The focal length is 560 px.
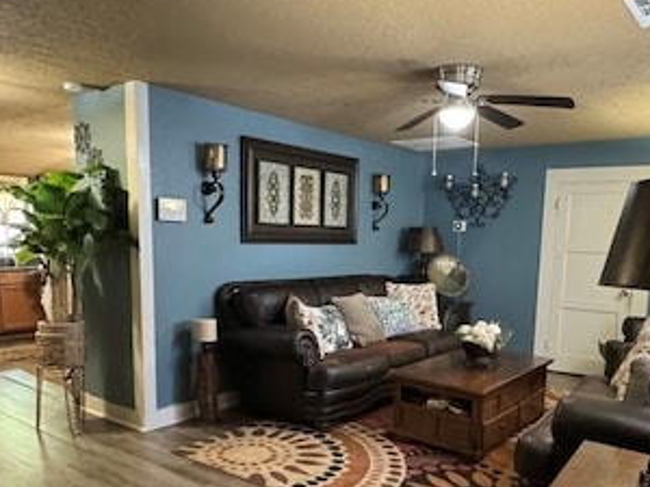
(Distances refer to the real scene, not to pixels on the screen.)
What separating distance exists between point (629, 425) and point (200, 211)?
3.09 m

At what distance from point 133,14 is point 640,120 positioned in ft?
11.8

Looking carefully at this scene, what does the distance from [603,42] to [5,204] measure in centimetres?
808

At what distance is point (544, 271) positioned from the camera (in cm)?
552

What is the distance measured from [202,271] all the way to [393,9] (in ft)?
7.70

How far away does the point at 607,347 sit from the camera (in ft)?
12.7

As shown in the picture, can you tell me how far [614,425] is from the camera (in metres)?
1.87

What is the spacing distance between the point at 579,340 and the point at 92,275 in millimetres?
4380

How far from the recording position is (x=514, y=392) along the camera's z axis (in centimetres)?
347

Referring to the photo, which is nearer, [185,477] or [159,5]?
[159,5]

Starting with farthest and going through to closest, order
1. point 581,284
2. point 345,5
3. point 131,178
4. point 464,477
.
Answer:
point 581,284, point 131,178, point 464,477, point 345,5

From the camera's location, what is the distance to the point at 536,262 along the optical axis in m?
5.59

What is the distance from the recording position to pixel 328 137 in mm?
5215

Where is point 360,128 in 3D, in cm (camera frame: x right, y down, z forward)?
(34, -96, 504)

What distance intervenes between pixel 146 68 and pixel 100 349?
1949mm

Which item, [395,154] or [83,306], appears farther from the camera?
[395,154]

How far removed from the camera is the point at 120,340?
3.91 meters

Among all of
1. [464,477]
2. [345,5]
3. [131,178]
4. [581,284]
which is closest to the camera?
[345,5]

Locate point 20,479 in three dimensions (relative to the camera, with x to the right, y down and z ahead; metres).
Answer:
(-1.59, 1.26, 2.94)

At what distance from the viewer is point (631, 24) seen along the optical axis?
2451 mm

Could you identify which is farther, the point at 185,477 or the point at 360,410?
the point at 360,410

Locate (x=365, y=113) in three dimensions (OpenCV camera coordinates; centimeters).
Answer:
(33, -95, 441)

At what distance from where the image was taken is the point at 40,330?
12.4 feet
